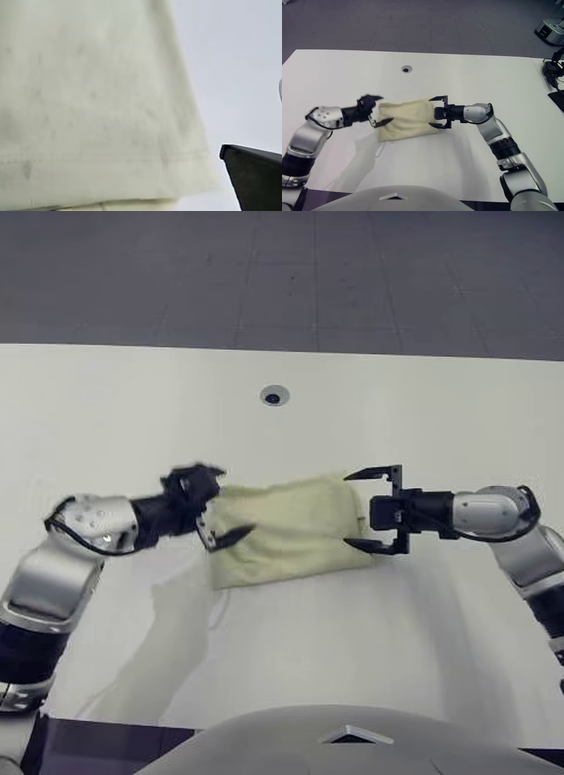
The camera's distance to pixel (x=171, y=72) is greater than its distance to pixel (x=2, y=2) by 6.8 centimeters.
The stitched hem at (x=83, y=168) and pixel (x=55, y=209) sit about 2.0 centimeters from each other.
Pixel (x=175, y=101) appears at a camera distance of 17.0 centimeters.
